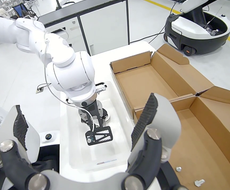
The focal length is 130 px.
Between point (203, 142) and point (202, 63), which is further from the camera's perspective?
point (202, 63)

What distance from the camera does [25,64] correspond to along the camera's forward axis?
234.4cm

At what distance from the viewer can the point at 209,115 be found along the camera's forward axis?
43.9 cm

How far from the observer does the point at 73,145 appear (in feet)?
1.490

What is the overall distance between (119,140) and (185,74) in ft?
1.269

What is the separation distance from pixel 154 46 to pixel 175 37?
12.61 inches

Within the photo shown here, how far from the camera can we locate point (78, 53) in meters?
0.286

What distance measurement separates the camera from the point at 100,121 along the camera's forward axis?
13.73 inches

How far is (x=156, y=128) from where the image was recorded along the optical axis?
8.8cm

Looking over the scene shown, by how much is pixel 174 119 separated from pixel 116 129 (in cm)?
41.3

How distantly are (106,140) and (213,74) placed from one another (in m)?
1.734

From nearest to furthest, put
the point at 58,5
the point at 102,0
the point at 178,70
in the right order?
1. the point at 178,70
2. the point at 102,0
3. the point at 58,5

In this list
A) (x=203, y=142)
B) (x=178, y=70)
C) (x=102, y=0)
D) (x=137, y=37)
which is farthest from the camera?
(x=137, y=37)

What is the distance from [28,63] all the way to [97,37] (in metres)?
2.060

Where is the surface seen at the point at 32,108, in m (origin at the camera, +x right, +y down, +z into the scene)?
(-1.086, 0.182, 1.509)

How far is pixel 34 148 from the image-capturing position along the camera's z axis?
1.509ft

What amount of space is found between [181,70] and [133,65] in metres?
0.217

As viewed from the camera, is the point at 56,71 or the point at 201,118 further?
the point at 201,118

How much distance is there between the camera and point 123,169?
15.49 inches

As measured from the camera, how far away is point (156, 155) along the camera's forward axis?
75mm

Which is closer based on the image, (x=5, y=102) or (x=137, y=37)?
(x=5, y=102)

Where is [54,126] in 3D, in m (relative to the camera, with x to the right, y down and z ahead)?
(-0.650, 0.343, 1.284)

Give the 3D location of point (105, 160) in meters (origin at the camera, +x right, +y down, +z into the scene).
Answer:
(-0.033, 0.215, 0.415)
